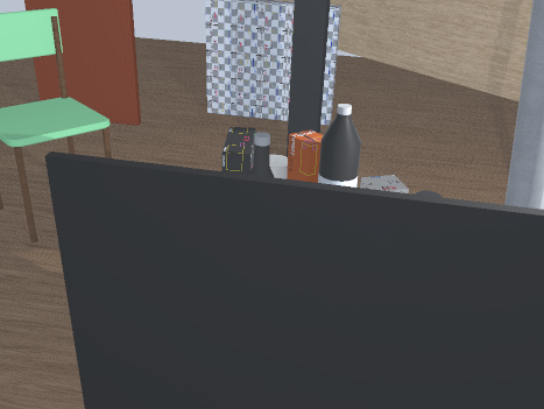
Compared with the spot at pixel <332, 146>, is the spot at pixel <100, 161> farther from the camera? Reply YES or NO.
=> NO.
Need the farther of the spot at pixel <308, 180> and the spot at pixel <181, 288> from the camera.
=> The spot at pixel <308, 180> is further away.
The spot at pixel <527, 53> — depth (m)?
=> The depth is 1.052 m.
